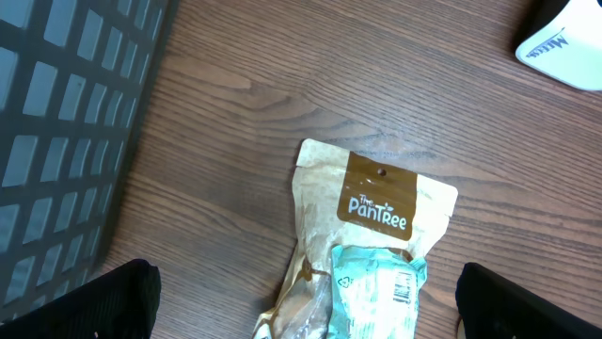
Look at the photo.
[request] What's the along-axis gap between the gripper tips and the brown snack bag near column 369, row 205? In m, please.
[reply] 0.148
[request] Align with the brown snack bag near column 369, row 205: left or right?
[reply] right
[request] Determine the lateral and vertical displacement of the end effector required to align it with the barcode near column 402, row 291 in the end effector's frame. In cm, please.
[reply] right 7.8 / down 11.6
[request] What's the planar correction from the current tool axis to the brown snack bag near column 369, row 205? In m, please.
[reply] right 0.057 / down 0.068
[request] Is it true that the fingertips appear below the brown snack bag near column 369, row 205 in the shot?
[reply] yes
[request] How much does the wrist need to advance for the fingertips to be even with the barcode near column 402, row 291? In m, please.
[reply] 0.100
